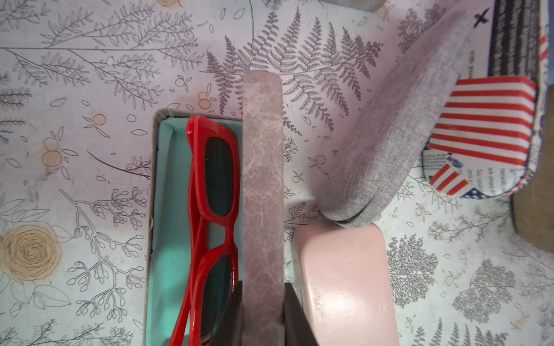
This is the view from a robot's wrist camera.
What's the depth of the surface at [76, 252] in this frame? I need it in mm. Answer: Close to 145 mm.
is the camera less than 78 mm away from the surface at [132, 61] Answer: nope
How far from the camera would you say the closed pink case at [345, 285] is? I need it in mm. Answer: It's roughly 140 mm from the lens.
